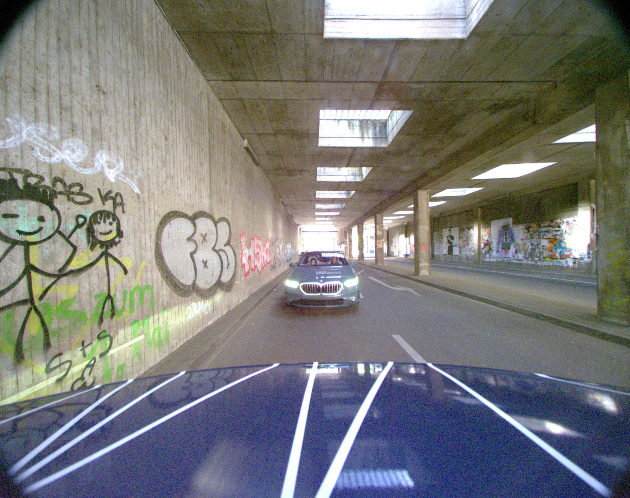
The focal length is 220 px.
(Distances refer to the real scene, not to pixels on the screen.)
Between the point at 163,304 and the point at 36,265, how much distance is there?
153cm

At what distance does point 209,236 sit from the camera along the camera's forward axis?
4.56 meters

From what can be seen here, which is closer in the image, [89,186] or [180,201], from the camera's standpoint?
[89,186]

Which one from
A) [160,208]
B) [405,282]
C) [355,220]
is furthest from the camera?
[355,220]

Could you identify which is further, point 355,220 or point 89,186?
point 355,220

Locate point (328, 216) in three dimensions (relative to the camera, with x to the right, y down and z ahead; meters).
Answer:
(1.21, -3.54, 22.49)

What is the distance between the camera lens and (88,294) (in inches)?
82.5

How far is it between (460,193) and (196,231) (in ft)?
54.0

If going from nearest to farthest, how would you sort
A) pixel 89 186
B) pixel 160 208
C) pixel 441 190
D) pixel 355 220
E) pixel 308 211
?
1. pixel 89 186
2. pixel 160 208
3. pixel 441 190
4. pixel 308 211
5. pixel 355 220

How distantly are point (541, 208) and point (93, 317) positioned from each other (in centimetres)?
1901

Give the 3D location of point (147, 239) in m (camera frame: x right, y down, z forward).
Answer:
(-2.16, -0.15, 2.83)

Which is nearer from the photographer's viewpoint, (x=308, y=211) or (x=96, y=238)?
(x=96, y=238)

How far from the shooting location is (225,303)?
5.22 meters

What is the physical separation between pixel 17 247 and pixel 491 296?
29.6ft

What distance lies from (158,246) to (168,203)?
0.65 metres

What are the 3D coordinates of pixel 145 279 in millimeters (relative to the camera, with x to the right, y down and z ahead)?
(-2155, 352, 2789)

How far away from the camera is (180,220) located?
3576 millimetres

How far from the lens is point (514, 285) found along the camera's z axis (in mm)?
8865

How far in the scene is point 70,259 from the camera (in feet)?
6.30

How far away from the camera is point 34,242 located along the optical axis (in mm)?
1697

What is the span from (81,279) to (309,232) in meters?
43.8

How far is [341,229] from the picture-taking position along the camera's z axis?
39.8 m

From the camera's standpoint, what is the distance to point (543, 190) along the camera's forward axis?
1259cm
